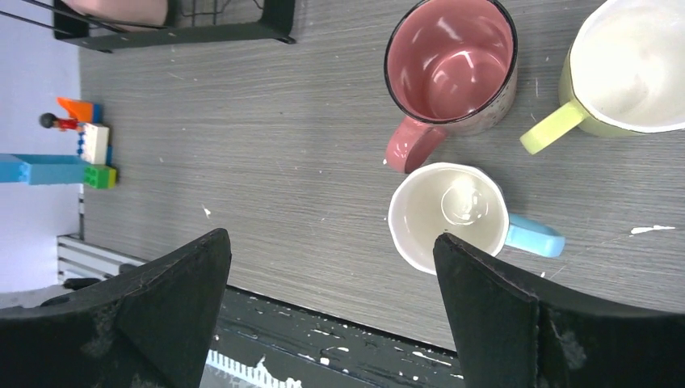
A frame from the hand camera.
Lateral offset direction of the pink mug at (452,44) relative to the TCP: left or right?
right
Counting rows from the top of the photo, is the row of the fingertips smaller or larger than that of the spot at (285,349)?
smaller
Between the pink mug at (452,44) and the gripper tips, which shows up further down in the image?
the gripper tips
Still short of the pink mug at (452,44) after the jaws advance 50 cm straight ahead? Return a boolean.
false
